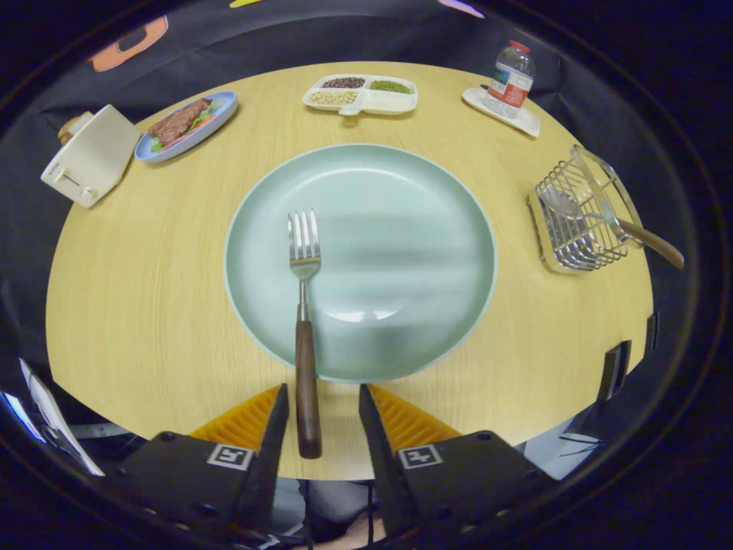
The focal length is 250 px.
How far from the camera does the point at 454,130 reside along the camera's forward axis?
9.84 inches

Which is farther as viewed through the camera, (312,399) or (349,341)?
(349,341)

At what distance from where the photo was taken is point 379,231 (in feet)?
0.611

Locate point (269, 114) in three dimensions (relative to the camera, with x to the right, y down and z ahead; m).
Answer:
(-0.125, -0.266, 0.256)

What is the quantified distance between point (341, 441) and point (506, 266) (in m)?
0.204

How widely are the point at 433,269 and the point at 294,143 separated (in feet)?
0.695

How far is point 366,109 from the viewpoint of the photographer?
23.7cm

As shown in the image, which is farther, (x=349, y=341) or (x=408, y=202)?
(x=408, y=202)

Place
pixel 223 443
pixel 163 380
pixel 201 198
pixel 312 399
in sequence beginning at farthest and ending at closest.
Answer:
pixel 201 198 → pixel 163 380 → pixel 312 399 → pixel 223 443

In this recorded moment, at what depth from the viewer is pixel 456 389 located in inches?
6.04

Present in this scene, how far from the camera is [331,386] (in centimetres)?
15.4

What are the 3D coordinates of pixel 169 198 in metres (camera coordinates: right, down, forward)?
(-0.224, -0.106, 0.203)

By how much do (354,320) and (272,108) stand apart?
36.0 centimetres

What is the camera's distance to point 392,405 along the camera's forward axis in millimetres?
113

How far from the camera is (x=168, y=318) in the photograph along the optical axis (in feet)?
0.529

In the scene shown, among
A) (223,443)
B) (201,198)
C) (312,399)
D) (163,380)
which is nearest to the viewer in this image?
(223,443)

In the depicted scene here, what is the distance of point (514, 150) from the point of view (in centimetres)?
24.7

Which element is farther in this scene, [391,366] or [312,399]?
[391,366]

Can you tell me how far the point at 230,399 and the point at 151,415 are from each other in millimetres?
115

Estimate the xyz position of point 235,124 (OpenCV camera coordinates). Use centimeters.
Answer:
(-17.6, -25.4, 25.0)

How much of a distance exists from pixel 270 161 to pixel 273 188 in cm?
7.0

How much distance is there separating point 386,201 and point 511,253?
0.401 ft

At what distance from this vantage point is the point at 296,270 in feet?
0.558
